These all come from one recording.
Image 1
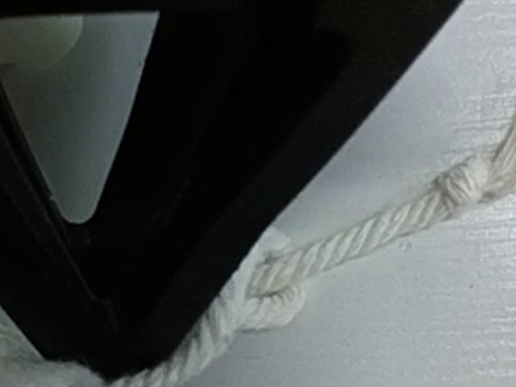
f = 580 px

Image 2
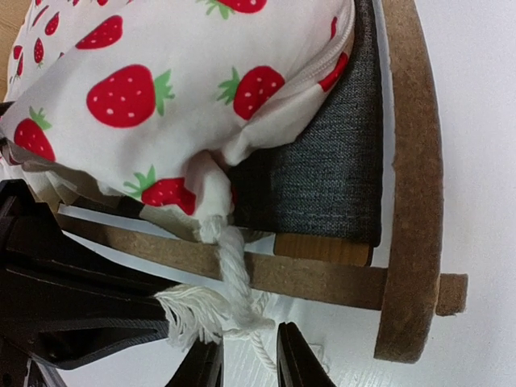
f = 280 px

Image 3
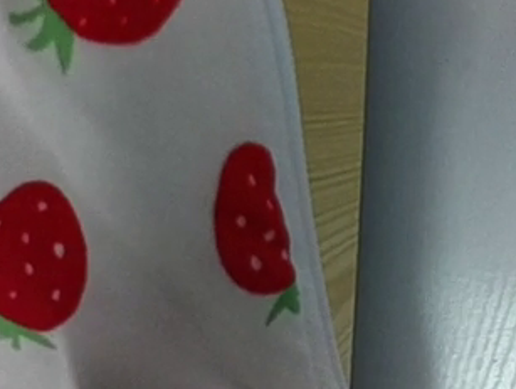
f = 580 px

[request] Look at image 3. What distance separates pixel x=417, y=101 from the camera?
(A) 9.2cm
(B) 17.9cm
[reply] B
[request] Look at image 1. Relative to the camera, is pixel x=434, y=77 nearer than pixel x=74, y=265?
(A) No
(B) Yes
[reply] A
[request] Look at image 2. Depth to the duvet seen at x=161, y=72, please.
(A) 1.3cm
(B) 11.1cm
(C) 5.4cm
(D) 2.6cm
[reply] C
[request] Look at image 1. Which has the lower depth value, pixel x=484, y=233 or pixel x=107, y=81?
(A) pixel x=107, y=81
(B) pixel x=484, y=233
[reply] B
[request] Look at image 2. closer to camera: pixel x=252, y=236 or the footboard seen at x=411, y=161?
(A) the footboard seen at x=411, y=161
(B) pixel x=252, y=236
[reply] A
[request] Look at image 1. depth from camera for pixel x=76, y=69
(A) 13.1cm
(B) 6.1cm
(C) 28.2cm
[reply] A
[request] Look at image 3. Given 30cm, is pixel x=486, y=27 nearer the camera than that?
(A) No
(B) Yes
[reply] B
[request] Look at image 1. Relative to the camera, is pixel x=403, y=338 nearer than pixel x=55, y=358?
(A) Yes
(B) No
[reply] B
